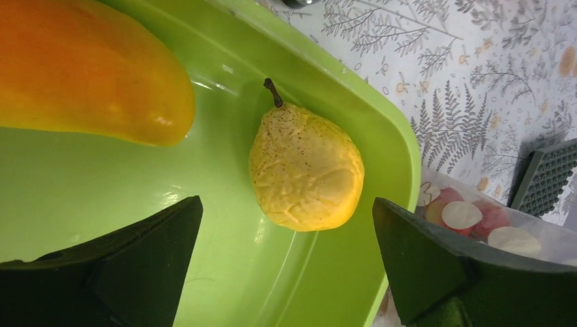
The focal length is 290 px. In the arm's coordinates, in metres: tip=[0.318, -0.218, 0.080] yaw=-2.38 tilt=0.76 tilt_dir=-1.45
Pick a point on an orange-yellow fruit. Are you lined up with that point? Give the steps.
Orange-yellow fruit: at (88, 69)
Where the gripper would land, going straight down: (271, 192)
Error right in the picture ≈ -0.076 m
Error up in the picture ≈ 0.064 m
Picture right, in the arm's axes = (cos(yaw), sin(yaw)) = (cos(-2.38), sin(-2.38)) = (-0.724, -0.690)
Picture up, in the arm's axes = (-sin(yaw), cos(yaw)) = (0.690, -0.724)
Move = error right × picture right + error up × picture up = -0.076 × (-0.724, -0.690) + 0.064 × (0.690, -0.724) = (0.099, 0.006) m
New position = tip + move = (0.318, -0.218) + (0.099, 0.006) = (0.417, -0.212) m
Length of the move = √(0.099² + 0.006²) = 0.099 m
Lined up (within 0.02 m)? 0.099 ≥ 0.02, so no
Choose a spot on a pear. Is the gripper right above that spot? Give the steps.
Pear: at (306, 167)
Where the gripper would land, going straight down: (271, 192)
Error right in the picture ≈ 0.015 m
Error up in the picture ≈ 0.016 m
Picture right, in the arm's axes = (cos(yaw), sin(yaw)) = (cos(-2.38), sin(-2.38)) = (-0.724, -0.690)
Picture up, in the arm's axes = (-sin(yaw), cos(yaw)) = (0.690, -0.724)
Move = error right × picture right + error up × picture up = 0.015 × (-0.724, -0.690) + 0.016 × (0.690, -0.724) = (0.000, -0.022) m
New position = tip + move = (0.318, -0.218) + (0.000, -0.022) = (0.318, -0.240) m
Length of the move = √(0.000² + (-0.022)²) = 0.022 m
Lined up (within 0.02 m)? 0.022 ≥ 0.02, so no
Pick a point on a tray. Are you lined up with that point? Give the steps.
Tray: at (81, 184)
Where the gripper would land, going straight down: (271, 192)
Error right in the picture ≈ -0.093 m
Error up in the picture ≈ 0.004 m
Picture right, in the arm's axes = (cos(yaw), sin(yaw)) = (cos(-2.38), sin(-2.38)) = (-0.724, -0.690)
Picture up, in the arm's axes = (-sin(yaw), cos(yaw)) = (0.690, -0.724)
Move = error right × picture right + error up × picture up = -0.093 × (-0.724, -0.690) + 0.004 × (0.690, -0.724) = (0.070, 0.061) m
New position = tip + move = (0.318, -0.218) + (0.070, 0.061) = (0.388, -0.157) m
Length of the move = √(0.070² + 0.061²) = 0.093 m
Lined up (within 0.02 m)? 0.093 ≥ 0.02, so no
